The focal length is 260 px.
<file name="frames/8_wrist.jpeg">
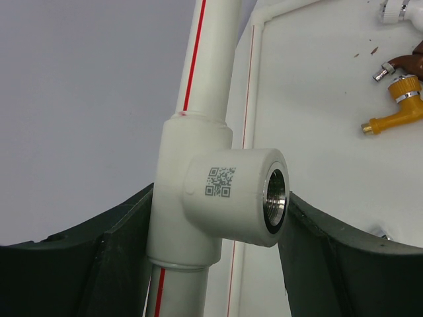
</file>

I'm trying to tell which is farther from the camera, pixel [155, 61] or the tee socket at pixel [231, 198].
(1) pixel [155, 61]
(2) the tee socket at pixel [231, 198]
(1) pixel [155, 61]
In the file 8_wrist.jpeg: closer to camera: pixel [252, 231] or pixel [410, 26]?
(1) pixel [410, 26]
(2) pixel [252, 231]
(2) pixel [252, 231]
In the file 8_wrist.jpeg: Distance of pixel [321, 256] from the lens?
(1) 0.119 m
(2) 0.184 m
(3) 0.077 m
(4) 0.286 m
(3) 0.077 m
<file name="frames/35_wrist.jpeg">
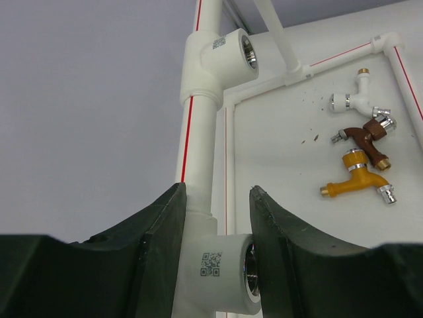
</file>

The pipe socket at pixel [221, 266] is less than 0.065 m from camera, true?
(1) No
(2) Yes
(1) No
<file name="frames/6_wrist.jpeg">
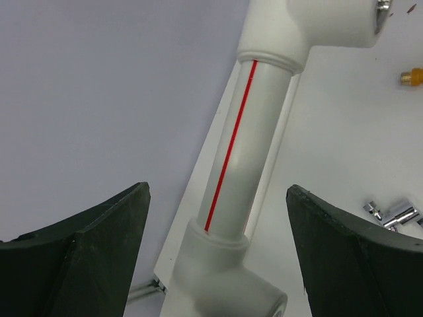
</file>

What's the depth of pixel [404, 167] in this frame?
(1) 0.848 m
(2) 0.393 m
(2) 0.393 m
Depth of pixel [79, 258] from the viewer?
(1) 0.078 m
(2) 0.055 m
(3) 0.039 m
(1) 0.078 m
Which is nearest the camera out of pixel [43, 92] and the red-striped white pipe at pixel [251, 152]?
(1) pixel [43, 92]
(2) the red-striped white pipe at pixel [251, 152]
(2) the red-striped white pipe at pixel [251, 152]
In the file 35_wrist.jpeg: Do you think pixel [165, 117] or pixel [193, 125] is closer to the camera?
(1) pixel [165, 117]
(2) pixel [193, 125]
(2) pixel [193, 125]
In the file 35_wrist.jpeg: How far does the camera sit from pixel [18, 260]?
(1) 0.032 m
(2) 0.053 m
(1) 0.032 m
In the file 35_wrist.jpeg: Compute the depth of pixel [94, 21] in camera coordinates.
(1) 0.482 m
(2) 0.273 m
(1) 0.482 m
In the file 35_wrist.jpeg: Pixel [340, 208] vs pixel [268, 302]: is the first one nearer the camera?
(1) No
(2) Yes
(1) No
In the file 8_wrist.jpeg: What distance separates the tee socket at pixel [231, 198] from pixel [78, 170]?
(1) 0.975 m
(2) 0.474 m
(2) 0.474 m
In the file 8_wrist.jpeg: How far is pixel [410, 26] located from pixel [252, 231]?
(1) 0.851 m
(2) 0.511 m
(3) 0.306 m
(2) 0.511 m
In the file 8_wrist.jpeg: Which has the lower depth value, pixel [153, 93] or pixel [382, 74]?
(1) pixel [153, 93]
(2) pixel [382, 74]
(2) pixel [382, 74]
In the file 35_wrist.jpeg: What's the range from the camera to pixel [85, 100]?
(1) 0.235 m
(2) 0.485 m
(2) 0.485 m
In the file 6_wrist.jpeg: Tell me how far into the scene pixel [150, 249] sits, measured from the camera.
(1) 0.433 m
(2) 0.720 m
(2) 0.720 m
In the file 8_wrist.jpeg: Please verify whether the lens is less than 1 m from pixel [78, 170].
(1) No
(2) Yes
(2) Yes
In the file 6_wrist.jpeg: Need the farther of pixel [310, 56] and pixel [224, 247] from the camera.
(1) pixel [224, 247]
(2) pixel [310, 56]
(2) pixel [310, 56]
